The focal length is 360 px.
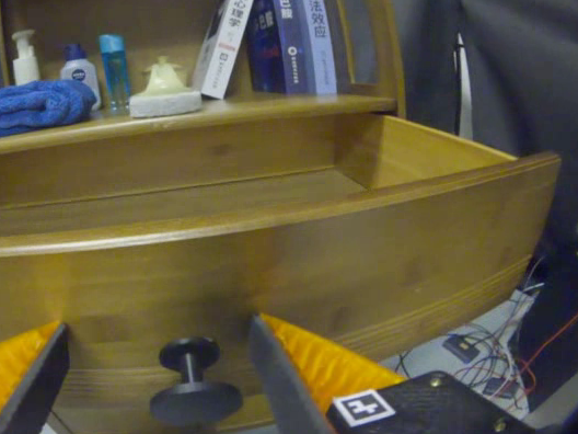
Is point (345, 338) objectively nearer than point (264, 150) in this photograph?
Yes

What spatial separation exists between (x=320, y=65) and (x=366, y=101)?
14.5 centimetres

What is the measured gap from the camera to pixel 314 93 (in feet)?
1.633

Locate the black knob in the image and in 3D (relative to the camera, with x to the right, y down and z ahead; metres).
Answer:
(195, 395), at (-0.028, 0.078, 0.117)

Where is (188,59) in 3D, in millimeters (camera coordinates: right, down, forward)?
(-171, -343, 602)

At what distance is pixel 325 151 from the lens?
0.495 m

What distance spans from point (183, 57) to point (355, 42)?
1.100ft

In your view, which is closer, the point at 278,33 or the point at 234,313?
the point at 234,313

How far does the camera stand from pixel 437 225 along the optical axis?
0.565 ft

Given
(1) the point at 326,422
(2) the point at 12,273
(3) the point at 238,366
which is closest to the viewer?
(1) the point at 326,422

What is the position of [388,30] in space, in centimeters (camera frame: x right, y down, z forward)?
(13.4, -23.0, 34.9)

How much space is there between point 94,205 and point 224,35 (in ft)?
1.090

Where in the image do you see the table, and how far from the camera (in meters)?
(261, 107), 0.350 meters

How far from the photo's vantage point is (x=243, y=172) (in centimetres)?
46.6

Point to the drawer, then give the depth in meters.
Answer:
(172, 263), 0.126 meters

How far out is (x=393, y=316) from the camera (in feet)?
0.634

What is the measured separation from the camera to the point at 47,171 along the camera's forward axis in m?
0.374

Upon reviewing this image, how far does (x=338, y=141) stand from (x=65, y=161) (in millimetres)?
364

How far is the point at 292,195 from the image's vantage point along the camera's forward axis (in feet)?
1.423

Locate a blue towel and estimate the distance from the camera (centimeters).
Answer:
(12,111), 28.0 centimeters

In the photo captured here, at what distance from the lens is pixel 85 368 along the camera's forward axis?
0.139 metres

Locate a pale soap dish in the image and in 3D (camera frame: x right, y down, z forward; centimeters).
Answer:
(165, 94), at (-11.4, -13.7, 31.6)
